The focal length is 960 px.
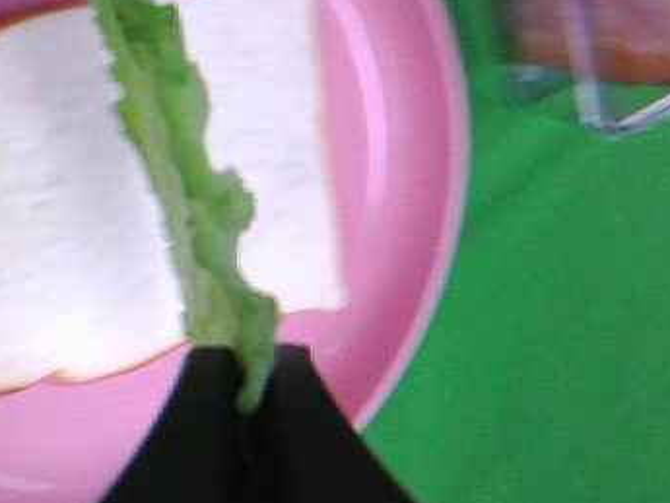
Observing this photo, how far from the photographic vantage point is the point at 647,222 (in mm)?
394

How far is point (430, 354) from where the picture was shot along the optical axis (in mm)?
352

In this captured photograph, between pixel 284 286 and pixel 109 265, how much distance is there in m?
0.057

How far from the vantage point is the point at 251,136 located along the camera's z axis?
26.8 centimetres

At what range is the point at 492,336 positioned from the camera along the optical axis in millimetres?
366

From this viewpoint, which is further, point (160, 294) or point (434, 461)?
point (434, 461)

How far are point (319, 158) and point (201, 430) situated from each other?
7.79 inches

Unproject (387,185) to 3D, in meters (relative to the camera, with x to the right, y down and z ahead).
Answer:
(0.017, -0.021, 0.312)

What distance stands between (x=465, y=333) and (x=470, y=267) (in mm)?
24

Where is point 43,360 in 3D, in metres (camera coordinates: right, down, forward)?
(-0.078, 0.029, 0.254)

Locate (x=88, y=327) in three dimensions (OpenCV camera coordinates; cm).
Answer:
(-6.7, 2.1, 25.7)

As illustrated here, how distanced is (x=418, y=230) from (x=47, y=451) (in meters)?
0.131

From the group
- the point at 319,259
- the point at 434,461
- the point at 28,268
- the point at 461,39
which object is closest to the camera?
the point at 28,268

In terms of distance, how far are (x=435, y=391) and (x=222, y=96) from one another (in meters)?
0.149

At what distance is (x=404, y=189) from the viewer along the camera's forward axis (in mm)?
311

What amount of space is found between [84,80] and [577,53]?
0.505 ft

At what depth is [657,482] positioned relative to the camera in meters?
0.427

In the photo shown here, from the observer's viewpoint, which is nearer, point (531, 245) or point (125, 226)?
point (125, 226)

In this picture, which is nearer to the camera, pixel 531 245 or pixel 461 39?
pixel 461 39

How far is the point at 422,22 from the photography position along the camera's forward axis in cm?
28.9

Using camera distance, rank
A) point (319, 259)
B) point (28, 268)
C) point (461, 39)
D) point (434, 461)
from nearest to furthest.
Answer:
point (28, 268) < point (319, 259) < point (461, 39) < point (434, 461)

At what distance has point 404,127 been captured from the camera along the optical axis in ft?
1.004

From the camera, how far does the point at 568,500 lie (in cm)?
40.2
